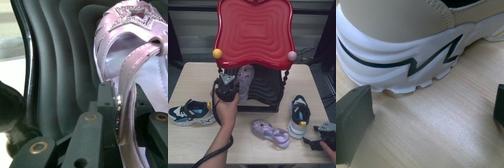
If I drew a straight line from the spot at pixel 35,110 to the ribbed black shelf near 60,52, how long would it be?
=> About 68 millimetres apart.
What is the distance between the camera and the ribbed black shelf near 60,52?
=> 177 millimetres.
I'd like the distance from the camera to the spot at pixel 141,131.
=> About 77 millimetres from the camera.
Report the point-to-point distance between the spot at pixel 94,129 and the spot at pixel 126,136.
=> About 23 millimetres.
